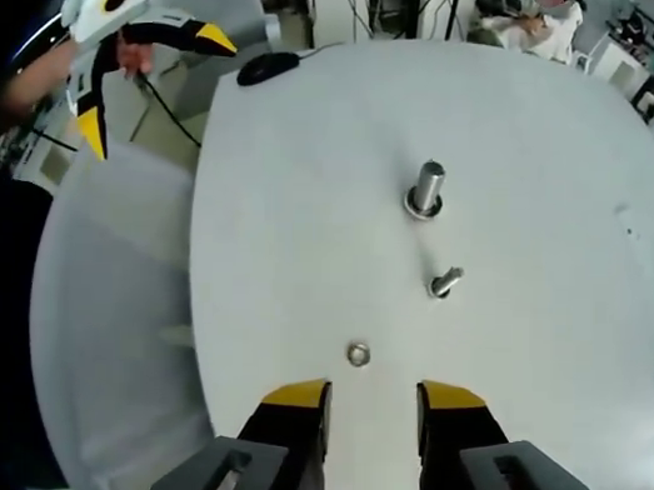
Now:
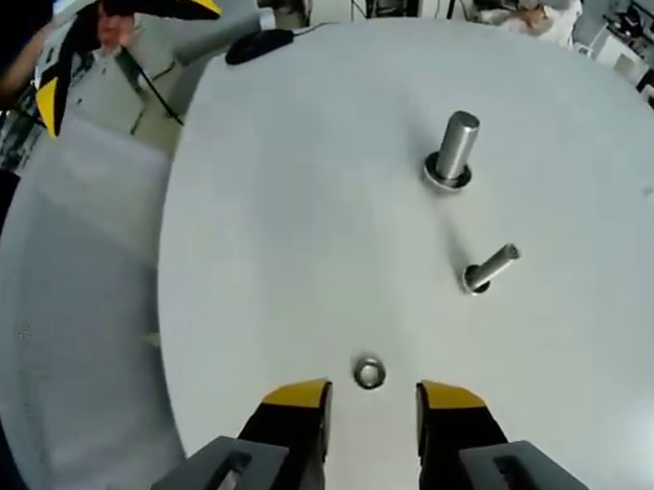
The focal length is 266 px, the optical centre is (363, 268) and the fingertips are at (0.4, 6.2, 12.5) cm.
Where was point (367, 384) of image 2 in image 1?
[357, 362]
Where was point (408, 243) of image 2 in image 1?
[389, 260]
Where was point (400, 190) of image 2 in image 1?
[384, 217]
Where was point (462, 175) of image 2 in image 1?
[434, 206]
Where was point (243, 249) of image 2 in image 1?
[260, 262]
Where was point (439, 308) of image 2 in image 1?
[412, 313]
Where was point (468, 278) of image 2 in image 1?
[433, 287]
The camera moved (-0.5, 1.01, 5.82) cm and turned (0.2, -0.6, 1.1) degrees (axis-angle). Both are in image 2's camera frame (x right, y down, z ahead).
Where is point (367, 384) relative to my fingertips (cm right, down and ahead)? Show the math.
Same point in image 1: (357, 362)
Lens distortion: too large to triangulate
Depth: about 15.1 cm
Right of the camera: about 0.2 cm
Down from the camera: about 7.0 cm
Offset = (right, down, depth) - fingertips = (0.2, 7.0, 15.1) - (0.4, 6.2, 12.5) = (-0.2, 0.8, 2.6) cm
Between the fingers? no
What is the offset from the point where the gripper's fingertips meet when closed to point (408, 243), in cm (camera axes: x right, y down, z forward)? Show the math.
Same point in image 1: (389, 260)
Lens distortion: small
Without the rotation = (389, 260) rotated by (-0.2, 0.6, -1.1) degrees = (392, 260)
Disparity in y = 260 - 243 = 17 px
Pixels from centre = 260 - 268 = -8 px
Depth = (focal length * move down - pixels from centre * move ahead) / disparity = (266 * 1.01 - (-8) * 5.82) / 17 = (268.66 - (-46.56)) / 17 = 315.22 / 17 = 18.5 cm
Right of the camera = (x - centre x) * depth / focal length = (408 - 363) * 18.5 / 266 = 3.1 cm
Down from the camera = (y - centre y) * depth / focal length = (243 - 268) * 18.5 / 266 = -1.7 cm
Offset = (right, down, depth) - fingertips = (3.1, -1.7, 18.5) - (0.4, 6.2, 12.5) = (2.7, -7.9, 6.0) cm
Between the fingers? no
